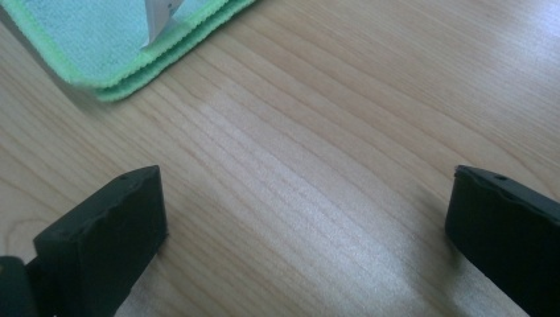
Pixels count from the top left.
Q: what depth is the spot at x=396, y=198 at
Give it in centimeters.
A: Estimated at 10.0 cm.
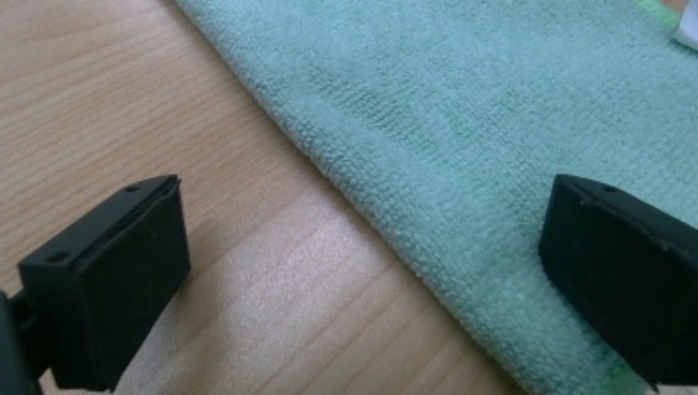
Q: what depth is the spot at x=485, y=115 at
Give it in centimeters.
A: Estimated at 10.5 cm.
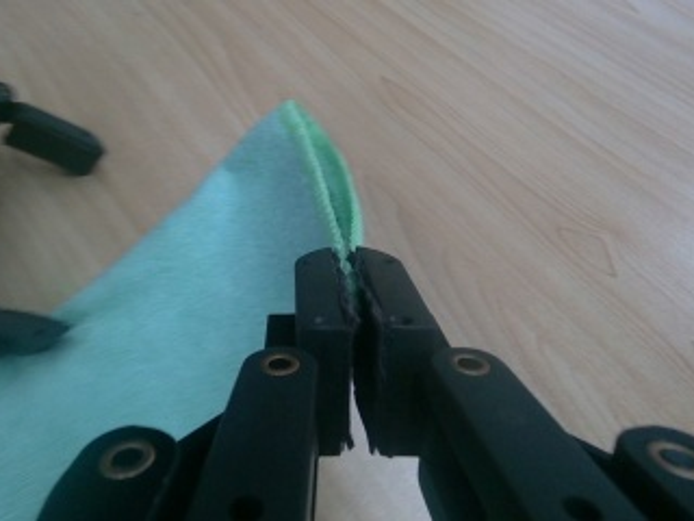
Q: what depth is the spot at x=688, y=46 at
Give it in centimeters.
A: Estimated at 29.8 cm.
